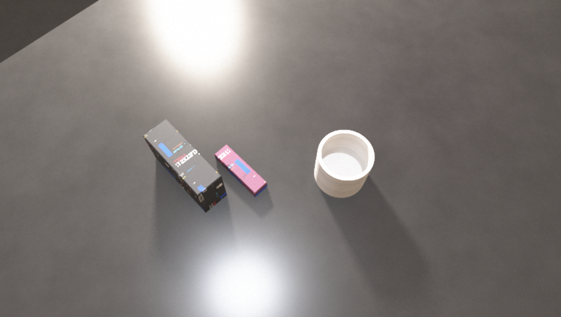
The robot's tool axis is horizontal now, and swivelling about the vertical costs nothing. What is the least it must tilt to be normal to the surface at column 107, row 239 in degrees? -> 90
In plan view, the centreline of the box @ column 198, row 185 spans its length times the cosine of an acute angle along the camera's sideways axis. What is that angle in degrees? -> 47
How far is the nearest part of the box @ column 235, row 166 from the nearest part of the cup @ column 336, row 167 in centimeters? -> 6
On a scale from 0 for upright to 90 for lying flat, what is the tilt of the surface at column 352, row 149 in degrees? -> 1
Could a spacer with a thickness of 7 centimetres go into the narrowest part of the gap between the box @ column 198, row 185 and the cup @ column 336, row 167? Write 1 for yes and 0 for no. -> 1
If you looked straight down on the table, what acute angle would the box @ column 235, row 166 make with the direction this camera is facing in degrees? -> 46
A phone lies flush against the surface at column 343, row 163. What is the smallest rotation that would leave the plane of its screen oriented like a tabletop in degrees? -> 0
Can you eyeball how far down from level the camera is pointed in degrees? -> 64
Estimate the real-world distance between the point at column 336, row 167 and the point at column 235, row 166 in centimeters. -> 13
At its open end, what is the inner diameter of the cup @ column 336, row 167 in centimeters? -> 6
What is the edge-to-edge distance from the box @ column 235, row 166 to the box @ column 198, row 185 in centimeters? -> 2
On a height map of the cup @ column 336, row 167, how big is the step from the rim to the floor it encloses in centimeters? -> 5
